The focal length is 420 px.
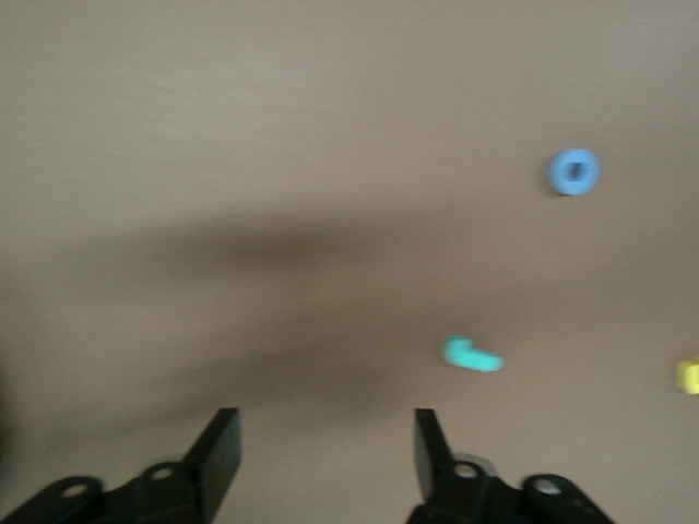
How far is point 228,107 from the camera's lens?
19.3 centimetres

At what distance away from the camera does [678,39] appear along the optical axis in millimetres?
237

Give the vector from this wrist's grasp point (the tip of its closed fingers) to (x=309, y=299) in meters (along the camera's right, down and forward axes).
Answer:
(-0.012, -0.045, 0.057)

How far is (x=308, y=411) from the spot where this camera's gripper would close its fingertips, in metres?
0.074

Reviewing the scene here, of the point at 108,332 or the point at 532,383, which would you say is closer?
the point at 108,332

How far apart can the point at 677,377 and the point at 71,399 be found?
37.5cm

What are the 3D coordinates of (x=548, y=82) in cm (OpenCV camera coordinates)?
(10.5, -9.9, 22.5)

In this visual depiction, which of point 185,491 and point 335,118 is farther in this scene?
point 335,118

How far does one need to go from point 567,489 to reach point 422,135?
0.549 feet

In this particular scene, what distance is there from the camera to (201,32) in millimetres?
184

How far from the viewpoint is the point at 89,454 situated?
21.2 centimetres

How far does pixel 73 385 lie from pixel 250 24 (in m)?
0.189

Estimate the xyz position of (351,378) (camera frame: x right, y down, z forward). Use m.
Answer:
(-0.001, 0.062, 0.236)

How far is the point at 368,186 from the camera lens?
215 millimetres

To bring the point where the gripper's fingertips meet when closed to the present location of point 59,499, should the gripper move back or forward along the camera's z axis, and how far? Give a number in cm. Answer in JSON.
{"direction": "back", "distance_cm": 6.5}

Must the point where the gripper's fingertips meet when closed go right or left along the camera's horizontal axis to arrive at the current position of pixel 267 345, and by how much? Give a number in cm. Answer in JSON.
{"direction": "left", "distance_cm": 3.5}

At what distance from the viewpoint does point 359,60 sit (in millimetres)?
201

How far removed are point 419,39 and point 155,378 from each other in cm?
21.3

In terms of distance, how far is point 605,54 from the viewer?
9.03 inches

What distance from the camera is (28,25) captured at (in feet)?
0.558

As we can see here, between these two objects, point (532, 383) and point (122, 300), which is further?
point (532, 383)

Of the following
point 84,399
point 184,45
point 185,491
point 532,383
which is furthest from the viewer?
point 532,383

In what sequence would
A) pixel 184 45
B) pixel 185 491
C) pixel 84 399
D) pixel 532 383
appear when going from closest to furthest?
pixel 185 491
pixel 184 45
pixel 84 399
pixel 532 383

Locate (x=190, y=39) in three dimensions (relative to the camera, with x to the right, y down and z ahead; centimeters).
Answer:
(-7.1, -9.9, 18.4)

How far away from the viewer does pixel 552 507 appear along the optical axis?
0.095m

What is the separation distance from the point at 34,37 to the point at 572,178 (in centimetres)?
26.6

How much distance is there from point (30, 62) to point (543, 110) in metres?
0.242
